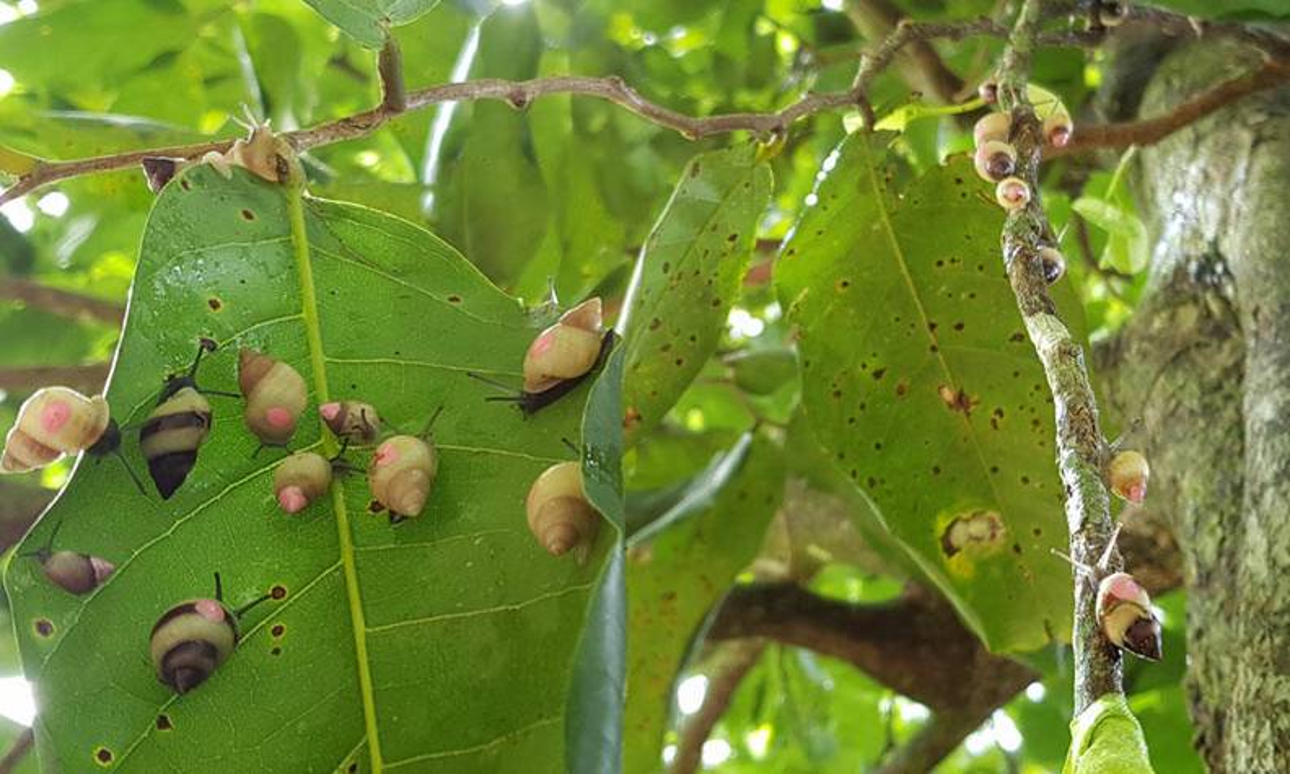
Q1. Estimate, in the real 3D scene, the distance from the striped snail shell @ (271, 396) to the brown snail shell @ (562, 512).
(A) 13.7 cm (B) 21.0 cm (C) 5.9 cm (D) 9.0 cm
A1. (C) 5.9 cm

Q2. The brown snail shell @ (562, 512) width?
A2. 1.1 cm

Q3. Say which is nearer to the lens: the snail @ (176, 427) or the green leaf @ (932, 383).
(A) the green leaf (B) the snail
A3. (B) the snail

Q4. Please check if the striped snail shell @ (271, 396)'s width goes beyond 2.4 cm.
(A) No (B) Yes
A4. (A) No

Q5. The green leaf @ (932, 383) or the striped snail shell @ (271, 396): which one's larger?
(A) the striped snail shell (B) the green leaf
A5. (B) the green leaf

